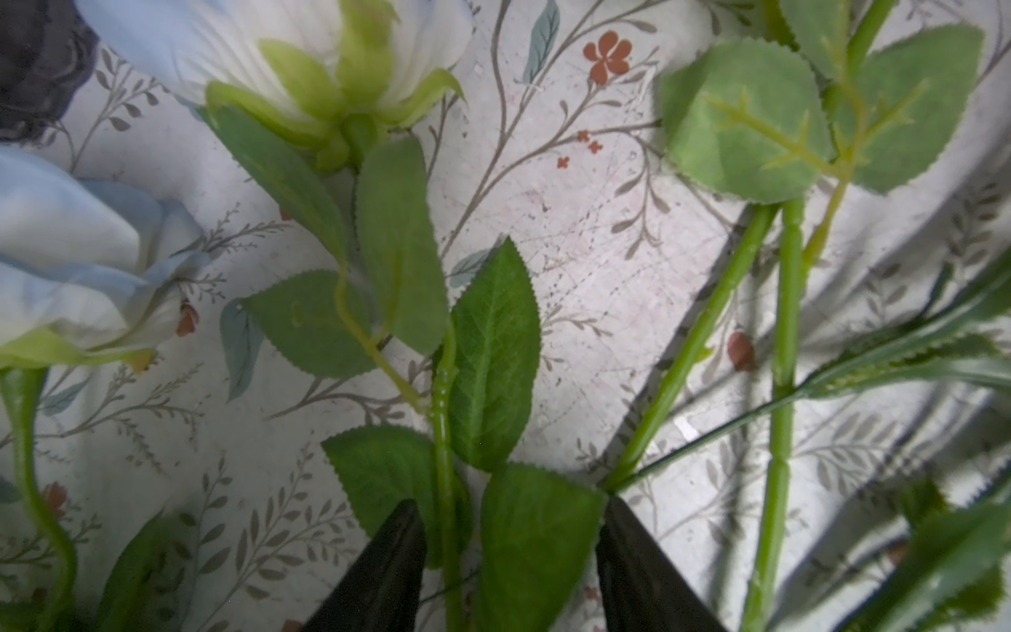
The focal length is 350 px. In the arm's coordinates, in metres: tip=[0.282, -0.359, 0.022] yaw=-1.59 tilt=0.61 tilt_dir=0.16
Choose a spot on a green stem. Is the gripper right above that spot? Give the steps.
Green stem: at (445, 455)
Going straight down, the gripper lands at: (510, 499)
Error right in the picture ≈ -0.019 m
Error up in the picture ≈ 0.013 m
Picture right, in the arm's axes = (cos(yaw), sin(yaw)) = (cos(-1.59), sin(-1.59)) = (-0.019, -1.000)
Picture up, in the arm's axes = (-sin(yaw), cos(yaw)) = (1.000, -0.019)
Move = error right × picture right + error up × picture up = -0.019 × (-0.019, -1.000) + 0.013 × (1.000, -0.019) = (0.013, 0.019) m
Target = tip + move = (0.282, -0.359) + (0.013, 0.019) = (0.295, -0.340) m
Length of the move = √(0.013² + 0.019²) = 0.023 m
Lined up (within 0.02 m)? 0.023 ≥ 0.02, so no
